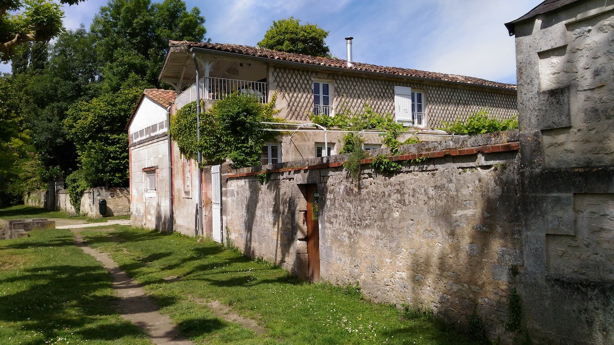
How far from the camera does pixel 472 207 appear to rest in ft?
16.0

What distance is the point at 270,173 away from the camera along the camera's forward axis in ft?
32.4

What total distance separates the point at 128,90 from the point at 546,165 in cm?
2736

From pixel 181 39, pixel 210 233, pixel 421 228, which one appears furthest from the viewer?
pixel 181 39

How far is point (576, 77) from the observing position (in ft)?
13.2

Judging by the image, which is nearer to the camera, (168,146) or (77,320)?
(77,320)

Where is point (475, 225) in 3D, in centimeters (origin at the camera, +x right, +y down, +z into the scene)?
(184, 58, 483)

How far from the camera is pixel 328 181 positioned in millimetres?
7660

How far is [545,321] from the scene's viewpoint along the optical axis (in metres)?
4.10

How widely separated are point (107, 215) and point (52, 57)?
14.9 metres

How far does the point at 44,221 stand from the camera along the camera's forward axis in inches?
781

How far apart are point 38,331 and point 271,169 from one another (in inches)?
207

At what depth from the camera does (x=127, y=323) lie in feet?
21.0

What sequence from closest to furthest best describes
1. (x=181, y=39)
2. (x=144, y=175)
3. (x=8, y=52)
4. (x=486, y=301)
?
1. (x=486, y=301)
2. (x=8, y=52)
3. (x=144, y=175)
4. (x=181, y=39)

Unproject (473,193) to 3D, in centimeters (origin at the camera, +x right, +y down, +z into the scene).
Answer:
(182, 23, 486)

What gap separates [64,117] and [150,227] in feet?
58.0

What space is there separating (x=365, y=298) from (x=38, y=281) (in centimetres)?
663

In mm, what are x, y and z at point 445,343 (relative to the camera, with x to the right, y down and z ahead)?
(1479, 1827, 4738)

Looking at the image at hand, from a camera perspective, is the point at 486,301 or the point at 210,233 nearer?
the point at 486,301

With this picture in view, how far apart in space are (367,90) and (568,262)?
13.6 meters

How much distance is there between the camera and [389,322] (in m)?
5.51

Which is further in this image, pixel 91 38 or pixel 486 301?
pixel 91 38

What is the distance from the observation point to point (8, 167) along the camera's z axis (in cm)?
2495
